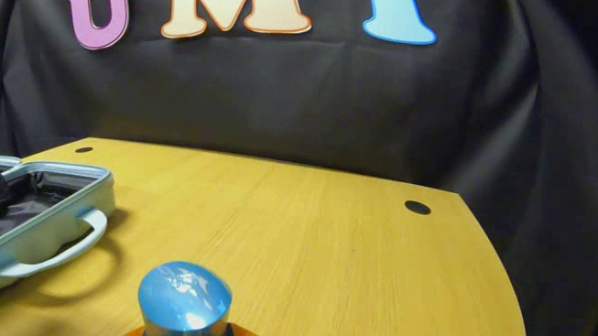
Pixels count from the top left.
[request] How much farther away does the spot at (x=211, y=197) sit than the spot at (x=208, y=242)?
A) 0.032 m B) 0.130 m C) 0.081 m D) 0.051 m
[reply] B
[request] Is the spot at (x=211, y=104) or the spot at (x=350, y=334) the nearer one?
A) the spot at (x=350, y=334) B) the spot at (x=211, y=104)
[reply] A
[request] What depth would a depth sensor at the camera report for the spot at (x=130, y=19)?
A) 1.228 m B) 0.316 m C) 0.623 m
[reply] C
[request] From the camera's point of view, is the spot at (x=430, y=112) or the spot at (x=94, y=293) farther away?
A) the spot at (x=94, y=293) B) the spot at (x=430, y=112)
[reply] B
